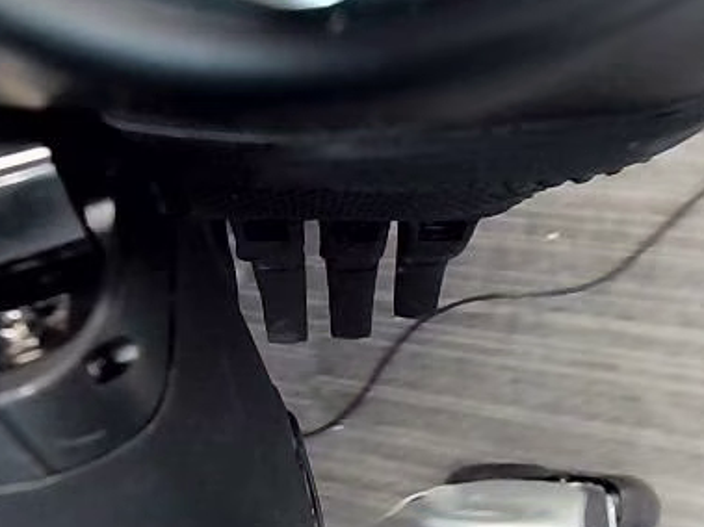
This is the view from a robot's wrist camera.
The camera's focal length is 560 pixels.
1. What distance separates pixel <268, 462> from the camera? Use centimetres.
8.3 centimetres
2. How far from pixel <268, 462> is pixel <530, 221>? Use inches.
23.6 inches
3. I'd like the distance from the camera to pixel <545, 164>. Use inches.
2.5 inches
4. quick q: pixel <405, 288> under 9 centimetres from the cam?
no
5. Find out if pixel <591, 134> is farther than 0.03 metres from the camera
yes
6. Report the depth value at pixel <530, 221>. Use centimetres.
63.8 centimetres
